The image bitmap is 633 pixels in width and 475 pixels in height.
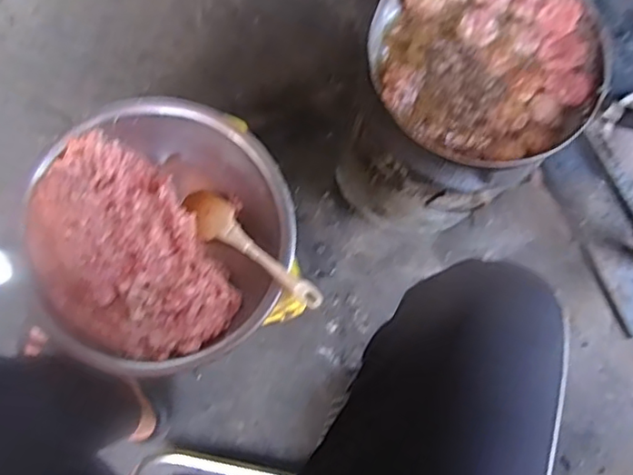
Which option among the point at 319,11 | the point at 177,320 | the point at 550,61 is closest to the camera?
the point at 177,320

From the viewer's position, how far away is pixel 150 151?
2.451 ft

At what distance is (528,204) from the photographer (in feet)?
3.473

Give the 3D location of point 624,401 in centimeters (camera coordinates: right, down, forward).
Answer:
(51.3, 27.8, 106.4)

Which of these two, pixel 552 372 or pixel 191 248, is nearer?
pixel 552 372

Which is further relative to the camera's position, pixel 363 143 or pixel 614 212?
pixel 614 212

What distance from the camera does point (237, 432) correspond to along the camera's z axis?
989 mm

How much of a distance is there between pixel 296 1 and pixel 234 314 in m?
0.631

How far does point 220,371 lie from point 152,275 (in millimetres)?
365

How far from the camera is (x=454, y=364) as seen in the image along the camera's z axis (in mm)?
576

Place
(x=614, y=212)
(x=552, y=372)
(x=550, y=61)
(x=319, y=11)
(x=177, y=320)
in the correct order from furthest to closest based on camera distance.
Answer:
(x=319, y=11)
(x=614, y=212)
(x=550, y=61)
(x=177, y=320)
(x=552, y=372)

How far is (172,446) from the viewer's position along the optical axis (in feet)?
3.131

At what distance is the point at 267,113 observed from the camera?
1092 millimetres

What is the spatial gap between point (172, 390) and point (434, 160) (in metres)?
0.540

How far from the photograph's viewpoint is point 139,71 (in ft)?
3.317

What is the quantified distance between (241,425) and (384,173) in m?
0.474

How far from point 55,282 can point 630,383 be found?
3.061 ft

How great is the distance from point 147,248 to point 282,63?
535 mm

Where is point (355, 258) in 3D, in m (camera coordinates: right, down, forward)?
(0.064, 0.037, 1.060)

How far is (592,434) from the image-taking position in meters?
1.038

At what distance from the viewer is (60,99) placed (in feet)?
3.346

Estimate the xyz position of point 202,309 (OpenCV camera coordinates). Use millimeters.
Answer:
(-128, 81, 674)

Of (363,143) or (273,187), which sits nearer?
(273,187)
